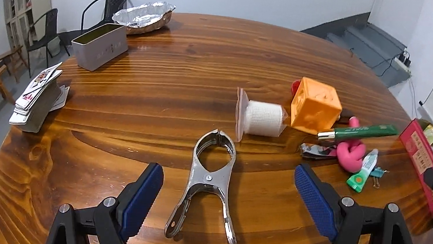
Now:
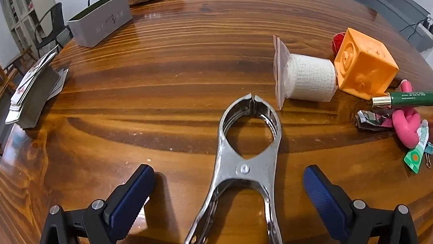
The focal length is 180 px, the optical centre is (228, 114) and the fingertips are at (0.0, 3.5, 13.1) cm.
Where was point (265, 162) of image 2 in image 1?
[222, 174]
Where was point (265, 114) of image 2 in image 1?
[228, 145]
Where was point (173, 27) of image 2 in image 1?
[162, 66]
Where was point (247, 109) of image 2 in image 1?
[215, 140]
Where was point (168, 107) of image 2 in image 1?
[157, 134]
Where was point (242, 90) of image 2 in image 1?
[212, 125]
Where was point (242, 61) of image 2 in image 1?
[215, 102]
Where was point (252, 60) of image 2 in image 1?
[223, 102]
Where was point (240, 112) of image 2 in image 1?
[209, 141]
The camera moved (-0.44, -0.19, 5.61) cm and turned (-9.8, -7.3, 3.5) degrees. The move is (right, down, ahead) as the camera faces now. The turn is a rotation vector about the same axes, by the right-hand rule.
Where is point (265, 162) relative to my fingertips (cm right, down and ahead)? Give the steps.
Same point in image 1: (222, 174)
Lens distortion: too large to triangulate
Depth ≈ 9.8 cm
Right of the camera = (x - centre x) × depth / focal length = (265 - 228) × 9.8 / 180 = 2.0 cm
Down from the camera = (y - centre y) × depth / focal length = (162 - 114) × 9.8 / 180 = 2.6 cm
Offset = (right, down, depth) - fingertips = (2.0, 2.6, 9.8) - (0.0, 3.5, 13.1) = (2.0, -0.9, -3.3) cm
Is that point where the fingertips would close? maybe
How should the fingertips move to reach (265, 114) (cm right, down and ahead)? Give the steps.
Same point in image 1: (228, 145)
Lens distortion: too large to triangulate
Depth ≈ 13.7 cm
Right of the camera = (x - centre x) × depth / focal length = (265 - 228) × 13.7 / 180 = 2.8 cm
Down from the camera = (y - centre y) × depth / focal length = (114 - 114) × 13.7 / 180 = 0.0 cm
Offset = (right, down, depth) - fingertips = (2.8, 0.0, 13.7) - (0.0, 3.5, 13.1) = (2.8, -3.5, 0.6) cm
Is that point where the fingertips would close? no
